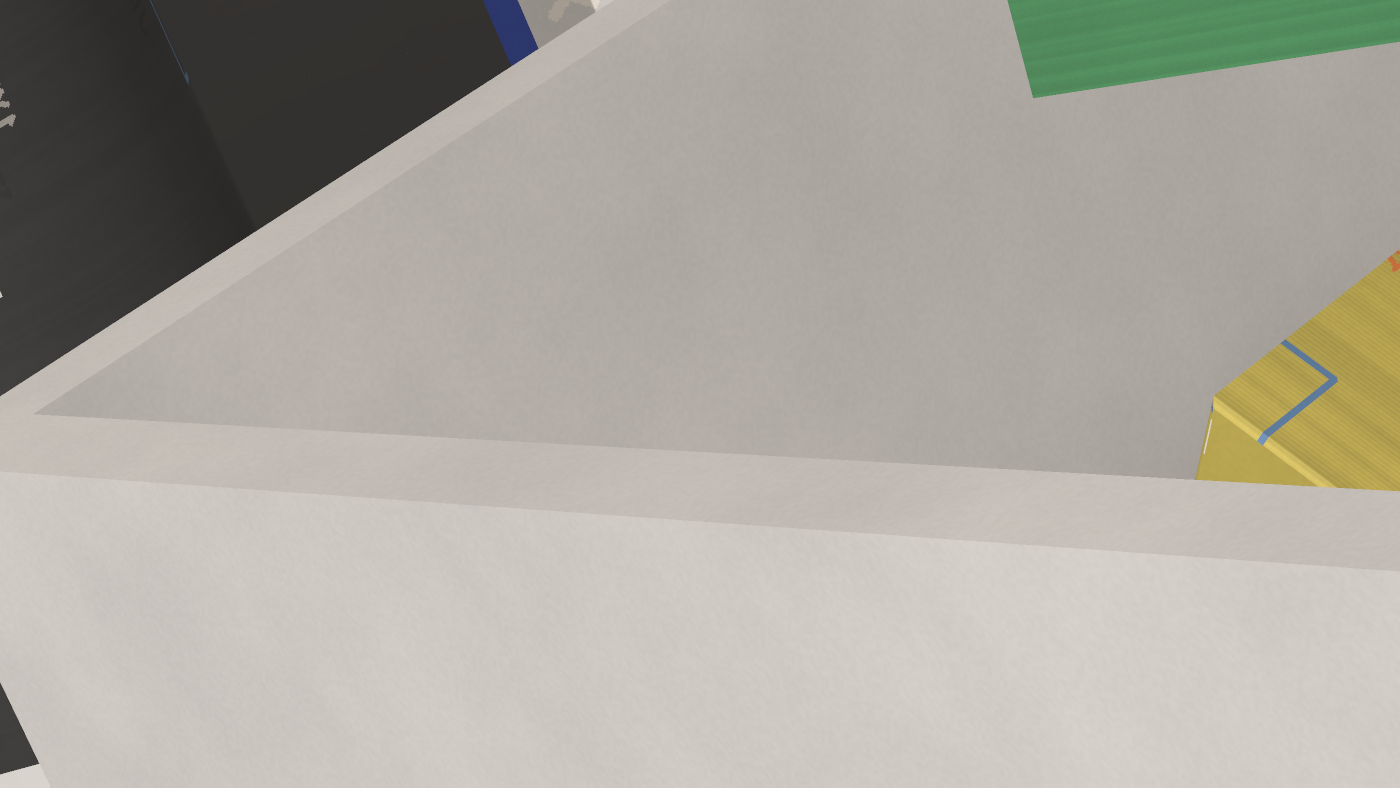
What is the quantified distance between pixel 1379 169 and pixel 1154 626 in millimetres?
325

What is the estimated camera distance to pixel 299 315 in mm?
771

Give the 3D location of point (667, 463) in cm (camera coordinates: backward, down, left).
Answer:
(-64.0, 0.7, 0.3)

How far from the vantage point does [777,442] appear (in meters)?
0.819

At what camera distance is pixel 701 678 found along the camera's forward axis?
636 millimetres

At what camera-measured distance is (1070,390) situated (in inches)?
33.48

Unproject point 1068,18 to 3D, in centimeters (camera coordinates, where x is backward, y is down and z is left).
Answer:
(-71.0, -4.4, -4.3)

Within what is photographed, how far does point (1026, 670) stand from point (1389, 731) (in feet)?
0.162

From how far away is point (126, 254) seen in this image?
33.92 inches

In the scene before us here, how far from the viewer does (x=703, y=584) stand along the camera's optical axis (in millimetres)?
626

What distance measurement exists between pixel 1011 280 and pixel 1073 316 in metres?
0.013

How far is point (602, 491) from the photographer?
64.0cm

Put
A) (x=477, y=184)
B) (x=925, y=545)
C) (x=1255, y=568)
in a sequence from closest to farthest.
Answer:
(x=1255, y=568) → (x=925, y=545) → (x=477, y=184)

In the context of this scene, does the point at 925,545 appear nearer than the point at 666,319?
Yes

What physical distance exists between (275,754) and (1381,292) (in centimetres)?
14.5

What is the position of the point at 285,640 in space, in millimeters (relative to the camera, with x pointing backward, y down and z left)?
(-699, 29, 48)

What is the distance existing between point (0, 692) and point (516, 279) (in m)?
0.125

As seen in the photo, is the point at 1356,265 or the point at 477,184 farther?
the point at 1356,265

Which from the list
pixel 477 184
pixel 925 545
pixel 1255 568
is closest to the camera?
pixel 1255 568

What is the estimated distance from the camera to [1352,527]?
1.811 ft

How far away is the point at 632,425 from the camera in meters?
0.804

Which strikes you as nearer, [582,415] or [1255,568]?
[1255,568]

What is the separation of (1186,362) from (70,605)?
0.197 meters
